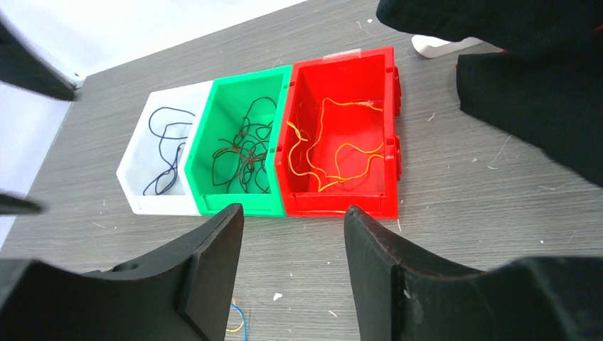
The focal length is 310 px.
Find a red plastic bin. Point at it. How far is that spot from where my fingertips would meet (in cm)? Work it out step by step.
Where the fingertips would meet: pixel (291, 211), depth ≈ 14.9 cm
Red plastic bin: pixel (353, 78), depth ≈ 37.3 cm
Ahead = object depth − fingertip depth = 37.3 − 14.9 = 22.4 cm
Right of the fingertips ≈ 7.0 cm
Down from the fingertips ≈ -13.5 cm
Total distance = √(ahead² + right² + down²) = √(22.4² + 7.0² + (-13.5)²) = 27.1 cm
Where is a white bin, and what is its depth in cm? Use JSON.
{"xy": [143, 165], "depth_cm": 44.4}
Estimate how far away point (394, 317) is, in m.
0.074
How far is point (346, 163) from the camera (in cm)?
37.5
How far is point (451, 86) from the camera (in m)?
0.374
